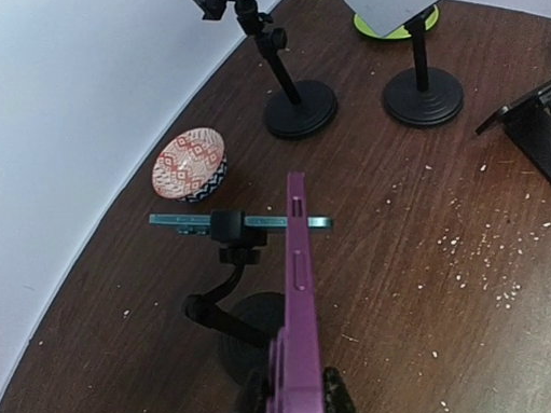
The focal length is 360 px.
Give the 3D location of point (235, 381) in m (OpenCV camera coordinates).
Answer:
(-0.044, 0.188, 0.359)

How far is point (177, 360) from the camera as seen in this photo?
409mm

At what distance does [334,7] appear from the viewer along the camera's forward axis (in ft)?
2.16

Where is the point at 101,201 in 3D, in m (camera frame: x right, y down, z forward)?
(-0.317, -0.008, 0.612)

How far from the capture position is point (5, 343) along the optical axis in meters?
0.51

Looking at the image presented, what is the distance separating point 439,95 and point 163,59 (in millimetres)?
481

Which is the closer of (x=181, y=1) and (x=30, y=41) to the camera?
(x=30, y=41)

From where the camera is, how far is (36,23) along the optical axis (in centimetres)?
41.2

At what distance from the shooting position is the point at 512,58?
438mm

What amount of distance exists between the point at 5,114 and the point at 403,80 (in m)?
0.59

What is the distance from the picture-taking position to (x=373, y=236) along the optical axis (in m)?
0.40

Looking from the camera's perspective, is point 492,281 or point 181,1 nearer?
point 492,281

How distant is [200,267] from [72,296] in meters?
0.26

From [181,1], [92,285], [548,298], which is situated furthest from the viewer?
[181,1]

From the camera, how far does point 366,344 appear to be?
342 millimetres

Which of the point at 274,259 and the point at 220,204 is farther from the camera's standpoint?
the point at 220,204

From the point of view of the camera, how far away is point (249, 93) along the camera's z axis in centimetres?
60.5

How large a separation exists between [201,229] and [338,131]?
0.28m

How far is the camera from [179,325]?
1.418 ft

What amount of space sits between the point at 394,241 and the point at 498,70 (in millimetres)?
313

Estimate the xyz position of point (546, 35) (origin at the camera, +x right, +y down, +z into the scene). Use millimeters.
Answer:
(444, -281, 435)

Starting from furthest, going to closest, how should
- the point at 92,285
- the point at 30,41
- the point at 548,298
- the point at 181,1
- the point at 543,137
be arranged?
the point at 181,1 → the point at 92,285 → the point at 30,41 → the point at 543,137 → the point at 548,298

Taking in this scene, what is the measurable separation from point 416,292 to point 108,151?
538 mm
